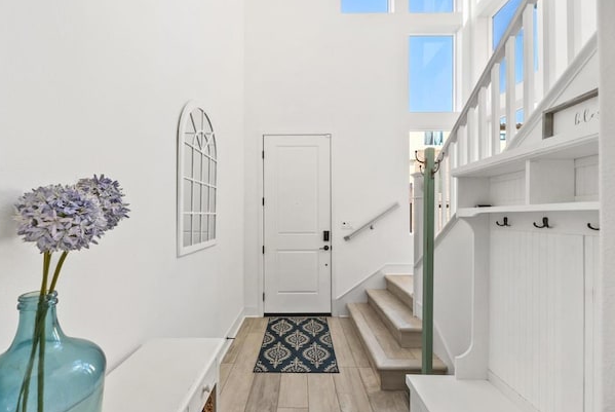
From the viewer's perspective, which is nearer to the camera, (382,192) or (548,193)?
(548,193)

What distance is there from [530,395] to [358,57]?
3830 millimetres

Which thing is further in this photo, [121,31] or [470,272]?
[470,272]

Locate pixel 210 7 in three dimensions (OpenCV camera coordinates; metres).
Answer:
(-0.81, -1.66, 2.63)

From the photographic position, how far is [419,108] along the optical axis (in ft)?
13.3

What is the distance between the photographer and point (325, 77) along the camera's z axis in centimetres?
400

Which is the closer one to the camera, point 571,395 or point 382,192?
point 571,395

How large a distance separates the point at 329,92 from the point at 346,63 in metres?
0.44

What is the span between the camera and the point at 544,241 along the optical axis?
48.0 inches

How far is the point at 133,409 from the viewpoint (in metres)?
0.88

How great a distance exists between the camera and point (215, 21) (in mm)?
2738

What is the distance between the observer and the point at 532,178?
1116 millimetres

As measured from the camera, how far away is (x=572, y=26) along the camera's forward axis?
1.35m

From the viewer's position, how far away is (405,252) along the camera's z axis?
397cm

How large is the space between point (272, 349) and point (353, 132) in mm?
2705

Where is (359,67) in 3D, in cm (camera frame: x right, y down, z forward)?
(66, -176, 400)

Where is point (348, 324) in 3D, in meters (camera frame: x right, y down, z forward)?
(0.47, 1.37, 3.60)

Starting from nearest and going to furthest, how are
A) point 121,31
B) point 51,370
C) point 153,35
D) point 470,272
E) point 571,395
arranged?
point 51,370 → point 571,395 → point 121,31 → point 153,35 → point 470,272

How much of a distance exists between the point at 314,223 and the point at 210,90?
2.02 m

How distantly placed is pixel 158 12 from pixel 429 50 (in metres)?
3.58

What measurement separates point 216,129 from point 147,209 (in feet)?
4.78

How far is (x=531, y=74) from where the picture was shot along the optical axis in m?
1.57

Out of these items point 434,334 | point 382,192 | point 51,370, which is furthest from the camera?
point 382,192
